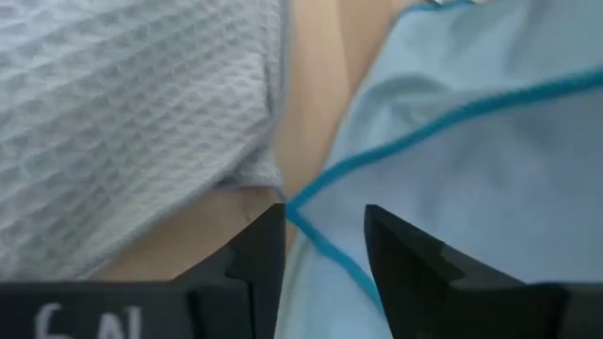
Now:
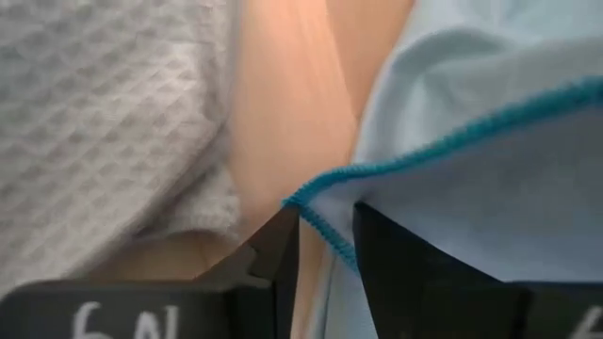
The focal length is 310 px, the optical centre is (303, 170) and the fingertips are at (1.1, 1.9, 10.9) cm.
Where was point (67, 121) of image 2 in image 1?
[176, 96]
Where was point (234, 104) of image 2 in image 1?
[282, 101]
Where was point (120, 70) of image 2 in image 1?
[210, 64]
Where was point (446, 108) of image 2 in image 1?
[405, 127]
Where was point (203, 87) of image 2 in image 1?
[265, 86]
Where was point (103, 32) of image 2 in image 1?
[207, 36]
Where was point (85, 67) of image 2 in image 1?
[191, 59]
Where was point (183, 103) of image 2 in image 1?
[252, 94]
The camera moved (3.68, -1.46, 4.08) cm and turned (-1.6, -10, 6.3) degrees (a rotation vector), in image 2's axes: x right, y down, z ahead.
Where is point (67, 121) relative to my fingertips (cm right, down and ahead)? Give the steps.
Match in image 1: (176, 96)
Lens distortion: small
With the camera's turn undone = (176, 96) rotated by (1.6, 10, -6.3) degrees = (228, 102)
Shift in x = 228 - 67 = 161 px
Pixels from centre = 228 - 303 = -75 px
Depth = (focal length * move right - pixels from centre * move ahead) / shift = (310 * 3.68 - (-75) * 4.08) / 161 = (1140.8 - (-306)) / 161 = 1446.8 / 161 = 9.0 cm
Right of the camera ≈ -7.0 cm
Down from the camera ≈ -1.5 cm
From the fingertips = (right, down, depth) - fingertips = (-7.0, -1.5, 9.0) - (1.1, 1.9, 10.9) = (-8.1, -3.4, -1.9) cm
Is that point where the fingertips would close? no
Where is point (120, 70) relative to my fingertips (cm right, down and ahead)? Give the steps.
Match in image 1: (210, 64)
Lens distortion: small
With the camera's turn undone = (210, 64) rotated by (1.6, 10, -6.3) degrees = (255, 66)
Shift in x = 255 - 120 = 135 px
Pixels from centre = 255 - 303 = -48 px
Depth = (focal length * move right - pixels from centre * move ahead) / shift = (310 * 3.68 - (-48) * 4.08) / 135 = (1140.8 - (-195.84)) / 135 = 1336.64 / 135 = 9.9 cm
Right of the camera ≈ -6.0 cm
Down from the camera ≈ -3.3 cm
From the fingertips = (right, down, depth) - fingertips = (-6.0, -3.3, 9.9) - (1.1, 1.9, 10.9) = (-7.1, -5.2, -1.0) cm
Is that point where the fingertips would close? no
